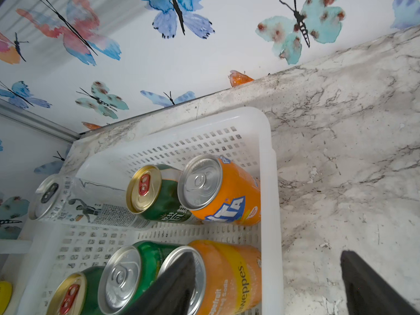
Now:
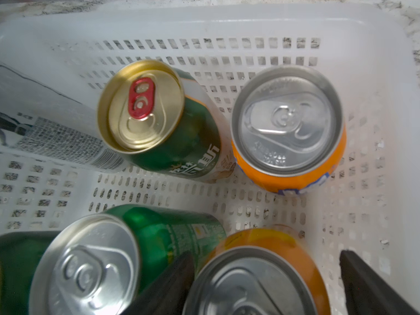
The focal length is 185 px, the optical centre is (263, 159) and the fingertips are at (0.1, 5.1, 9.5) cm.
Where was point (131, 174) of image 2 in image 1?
[156, 229]
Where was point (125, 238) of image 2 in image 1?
[137, 256]
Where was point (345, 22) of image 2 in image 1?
[238, 118]
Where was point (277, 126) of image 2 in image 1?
[196, 186]
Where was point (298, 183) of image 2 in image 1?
[210, 211]
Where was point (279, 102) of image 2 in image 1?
[198, 173]
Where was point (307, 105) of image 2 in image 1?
[209, 172]
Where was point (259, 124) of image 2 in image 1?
[189, 186]
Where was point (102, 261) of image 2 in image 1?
[127, 268]
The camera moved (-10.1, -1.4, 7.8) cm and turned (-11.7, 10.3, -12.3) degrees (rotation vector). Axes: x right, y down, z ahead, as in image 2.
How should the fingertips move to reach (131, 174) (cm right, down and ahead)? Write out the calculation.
In image 1: (156, 229)
Lens distortion: small
Corrected for the turn = (156, 229) rotated by (11.7, -10.3, 12.3) degrees = (102, 165)
Shift in x = 102 - 131 = -29 px
Pixels from centre = 102 - 263 = -161 px
Depth = (focal length * move right - pixels from centre * move ahead) / shift = (185 * (-10.1) - (-161) * 7.8) / (-29) = (-1868.5 - (-1255.8)) / (-29) = -612.7 / (-29) = 21.1 cm
Right of the camera = (x - centre x) * depth / focal length = (131 - 263) * 21.1 / 185 = -15.1 cm
Down from the camera = (y - centre y) * depth / focal length = (174 - 159) * 21.1 / 185 = 1.7 cm
From the fingertips = (right, down, depth) - fingertips = (-15.1, 1.7, 21.1) - (0.1, 5.1, 9.5) = (-15.2, -3.4, 11.6) cm
Between the fingers? no
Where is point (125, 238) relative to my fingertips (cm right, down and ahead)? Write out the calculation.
In image 1: (137, 256)
Lens distortion: small, but non-square pixels can throw off triangulation
Estimated depth: about 8.7 cm
Right of the camera: about -6.5 cm
Down from the camera: about 3.5 cm
From the fingertips = (right, down, depth) - fingertips = (-6.5, 3.5, 8.7) - (0.1, 5.1, 9.5) = (-6.6, -1.6, -0.8) cm
Between the fingers? no
